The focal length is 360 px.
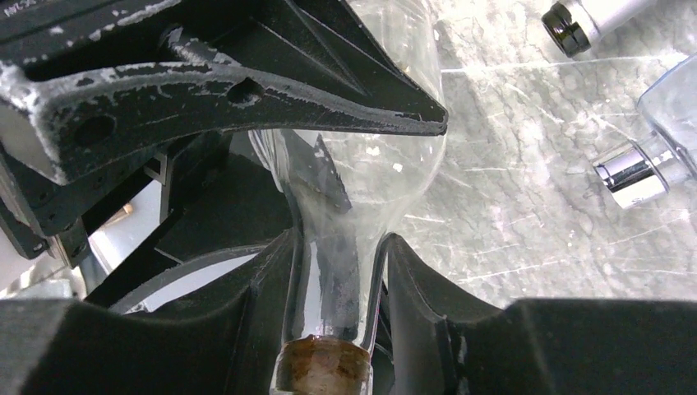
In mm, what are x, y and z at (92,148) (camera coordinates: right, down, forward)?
(-50, -9, 67)

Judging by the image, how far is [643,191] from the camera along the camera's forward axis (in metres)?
0.182

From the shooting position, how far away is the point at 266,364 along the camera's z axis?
0.096m

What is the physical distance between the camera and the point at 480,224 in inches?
11.77

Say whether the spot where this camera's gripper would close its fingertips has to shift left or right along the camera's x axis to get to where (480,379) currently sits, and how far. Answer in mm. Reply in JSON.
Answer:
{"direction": "right", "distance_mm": 21}

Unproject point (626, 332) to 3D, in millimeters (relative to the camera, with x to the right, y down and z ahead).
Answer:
(24, 12, 31)

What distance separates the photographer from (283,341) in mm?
116

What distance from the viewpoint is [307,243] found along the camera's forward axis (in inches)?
5.85

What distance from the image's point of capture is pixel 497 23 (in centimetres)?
24.1

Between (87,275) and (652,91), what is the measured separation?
105.8cm

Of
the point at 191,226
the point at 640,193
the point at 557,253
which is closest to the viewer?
the point at 191,226

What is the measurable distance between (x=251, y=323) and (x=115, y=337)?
1.66 inches

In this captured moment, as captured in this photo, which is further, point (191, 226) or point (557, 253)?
point (557, 253)

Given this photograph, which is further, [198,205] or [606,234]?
[606,234]

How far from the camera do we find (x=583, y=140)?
0.798 feet

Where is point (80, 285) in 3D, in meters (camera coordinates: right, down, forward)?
(-0.668, 0.219, 0.857)

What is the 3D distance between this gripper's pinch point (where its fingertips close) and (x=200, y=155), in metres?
0.076

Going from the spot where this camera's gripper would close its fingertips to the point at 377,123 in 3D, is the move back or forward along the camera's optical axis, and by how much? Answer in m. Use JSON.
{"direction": "back", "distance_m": 0.035}

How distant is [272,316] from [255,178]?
10.5cm

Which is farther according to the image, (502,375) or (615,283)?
(615,283)

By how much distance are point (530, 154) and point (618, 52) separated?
80 millimetres

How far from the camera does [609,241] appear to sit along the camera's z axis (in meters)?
0.259

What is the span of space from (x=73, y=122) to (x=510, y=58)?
0.837ft

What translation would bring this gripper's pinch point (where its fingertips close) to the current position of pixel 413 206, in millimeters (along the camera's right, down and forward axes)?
(59, -9, 172)

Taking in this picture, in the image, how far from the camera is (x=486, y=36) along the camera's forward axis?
247mm

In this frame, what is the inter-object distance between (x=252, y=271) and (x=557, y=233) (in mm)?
255

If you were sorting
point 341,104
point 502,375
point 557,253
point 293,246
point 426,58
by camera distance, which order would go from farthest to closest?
point 557,253 → point 426,58 → point 293,246 → point 341,104 → point 502,375
